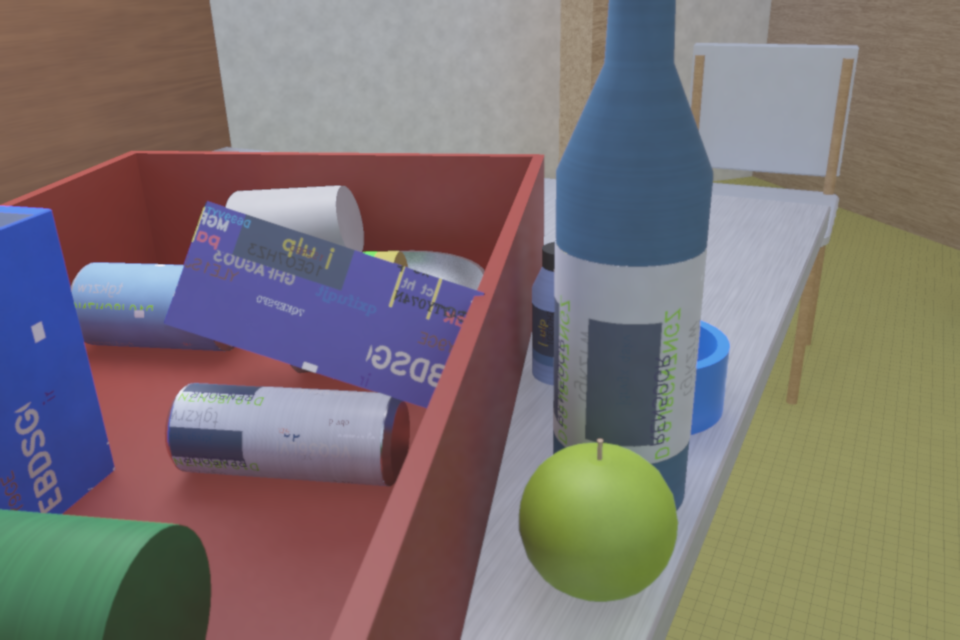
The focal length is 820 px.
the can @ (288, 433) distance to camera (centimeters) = 45.8
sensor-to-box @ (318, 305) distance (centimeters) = 42.9
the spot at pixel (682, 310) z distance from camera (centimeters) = 39.9
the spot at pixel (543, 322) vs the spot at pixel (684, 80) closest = spot at pixel (543, 322)
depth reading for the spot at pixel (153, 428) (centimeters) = 54.6
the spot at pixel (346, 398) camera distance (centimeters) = 46.8
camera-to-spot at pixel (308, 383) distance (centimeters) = 59.8
